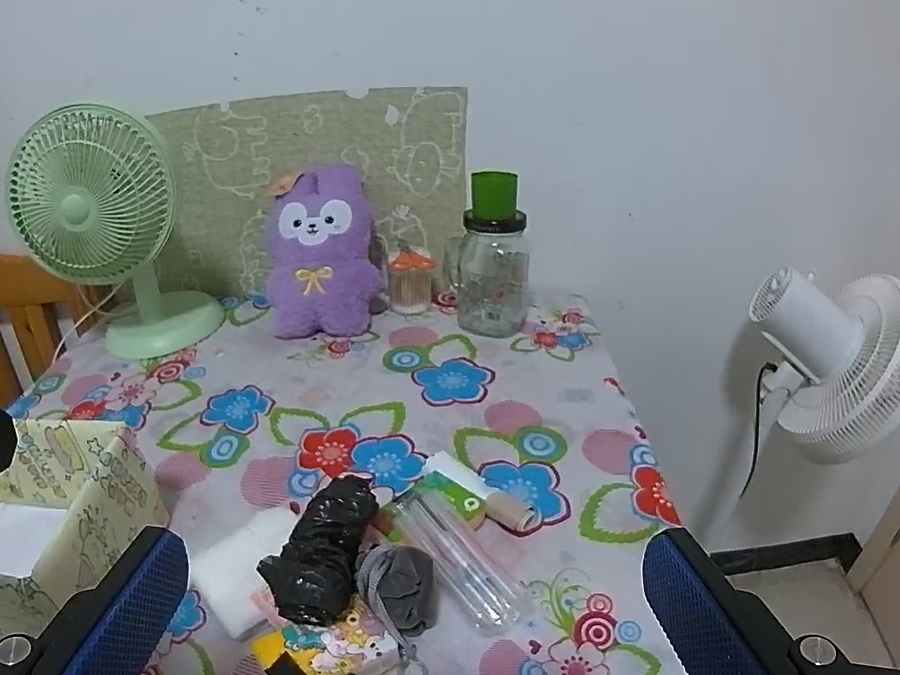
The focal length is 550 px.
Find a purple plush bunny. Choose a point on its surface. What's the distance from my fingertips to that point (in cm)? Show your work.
Where the fingertips would meet: at (419, 526), depth ≈ 12.9 cm
Purple plush bunny: at (322, 282), depth ≈ 62.6 cm
Forward = object depth - fingertip depth = 62.6 - 12.9 = 49.7 cm
Right of the fingertips ≈ -10.8 cm
Down from the fingertips ≈ -14.5 cm
Total distance = √(forward² + right² + down²) = √(49.7² + (-10.8)² + (-14.5)²) = 52.9 cm
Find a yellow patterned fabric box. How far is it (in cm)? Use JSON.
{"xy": [91, 495], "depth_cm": 29.0}
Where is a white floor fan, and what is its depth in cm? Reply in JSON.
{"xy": [856, 366], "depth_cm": 54.3}
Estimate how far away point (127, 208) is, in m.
0.502
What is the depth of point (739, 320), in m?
0.762
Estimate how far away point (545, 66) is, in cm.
60.1
